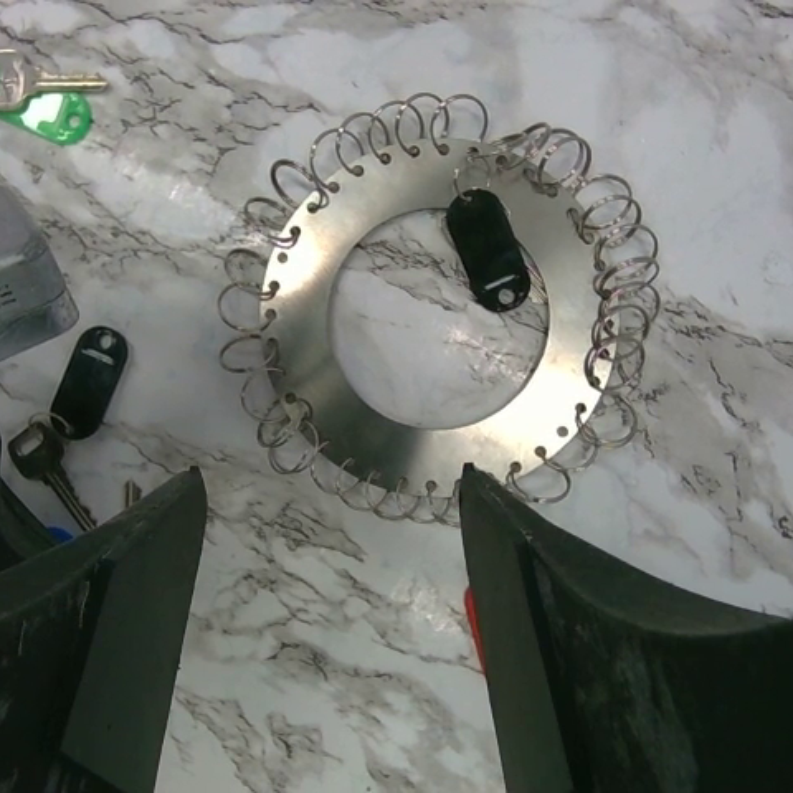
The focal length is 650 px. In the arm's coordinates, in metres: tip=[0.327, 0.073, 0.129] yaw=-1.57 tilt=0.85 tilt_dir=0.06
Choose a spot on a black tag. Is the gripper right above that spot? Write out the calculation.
Black tag: at (476, 215)
Spot straight below the gripper: (361, 441)
Gap right in the picture ≈ 0.046 m
Gap up in the picture ≈ 0.087 m
Picture right, in the arm's axes = (cos(yaw), sin(yaw)) = (cos(-1.57), sin(-1.57)) = (0.001, -1.000)
Picture up, in the arm's axes = (-sin(yaw), cos(yaw)) = (1.000, 0.001)
Move = gap right × picture right + gap up × picture up = 0.046 × (0.001, -1.000) + 0.087 × (1.000, 0.001) = (0.087, -0.046) m
Target = tip + move = (0.327, 0.073) + (0.087, -0.046) = (0.414, 0.027) m
Distance to move = √(0.087² + (-0.046)²) = 0.098 m
Lined up (within 0.02 m)? 0.098 ≥ 0.02, so no
